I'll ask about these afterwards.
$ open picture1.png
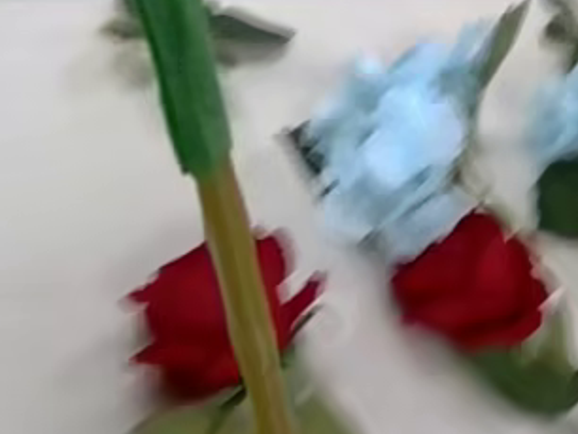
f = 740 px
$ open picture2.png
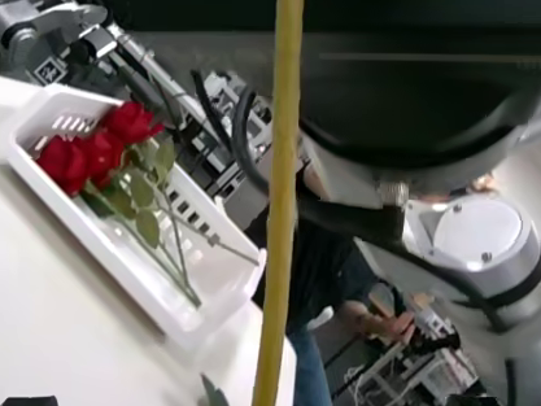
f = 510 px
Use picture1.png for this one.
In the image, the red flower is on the right.
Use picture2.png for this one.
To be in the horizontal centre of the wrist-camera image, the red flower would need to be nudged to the right.
